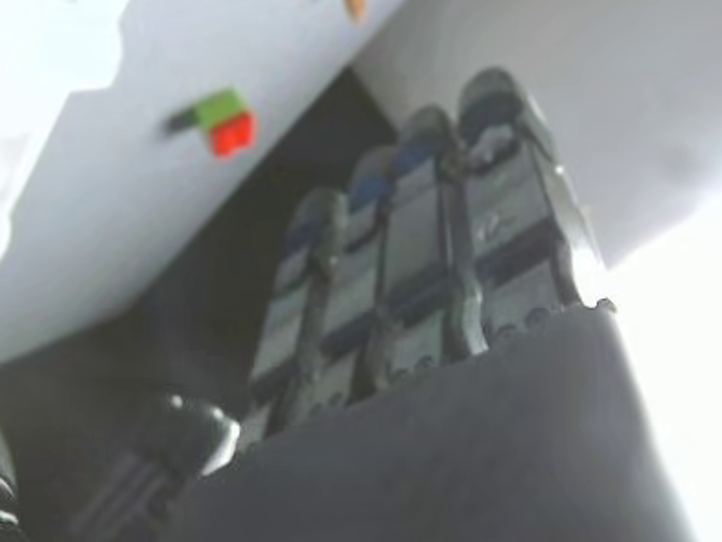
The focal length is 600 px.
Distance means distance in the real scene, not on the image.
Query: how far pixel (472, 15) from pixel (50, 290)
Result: approximately 482 millimeters
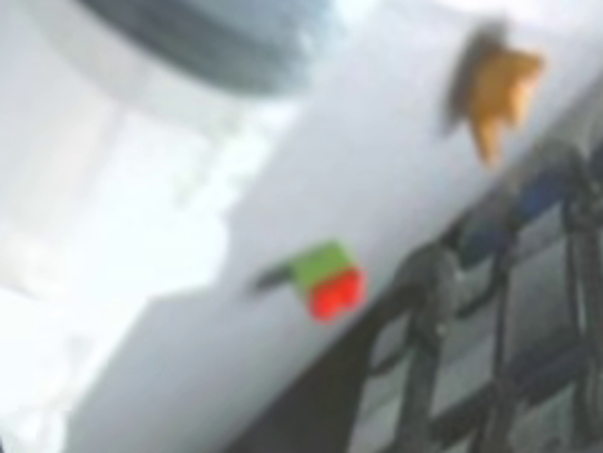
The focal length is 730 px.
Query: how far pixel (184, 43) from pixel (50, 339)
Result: approximately 112 millimeters
